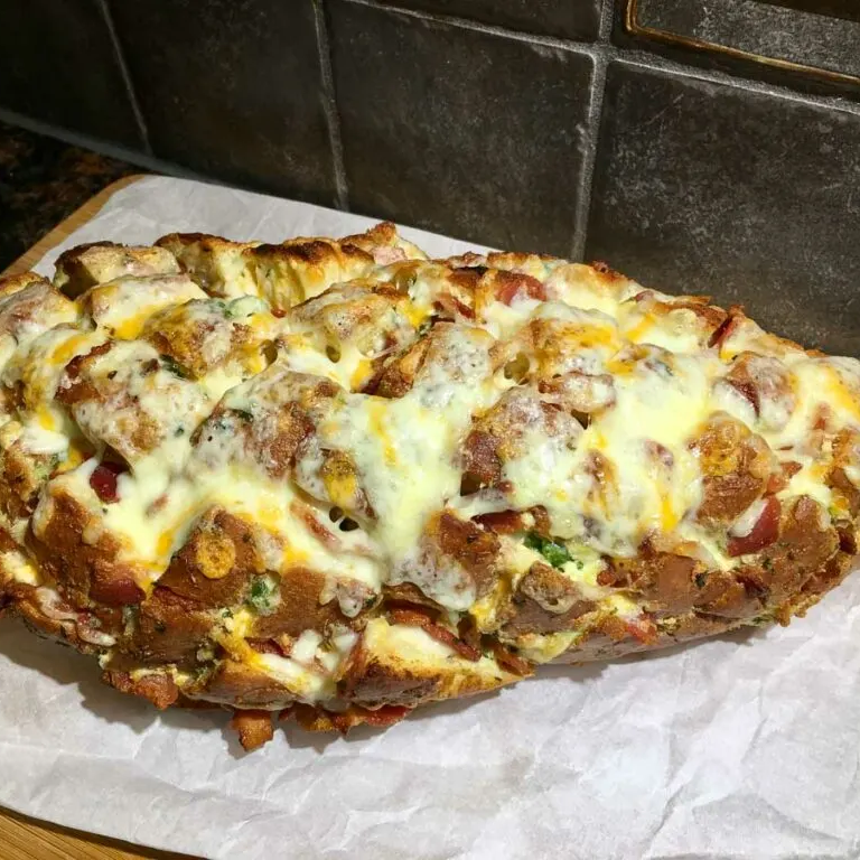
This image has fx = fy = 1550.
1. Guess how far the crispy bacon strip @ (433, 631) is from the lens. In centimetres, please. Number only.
42.8
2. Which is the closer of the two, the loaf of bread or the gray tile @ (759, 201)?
loaf of bread
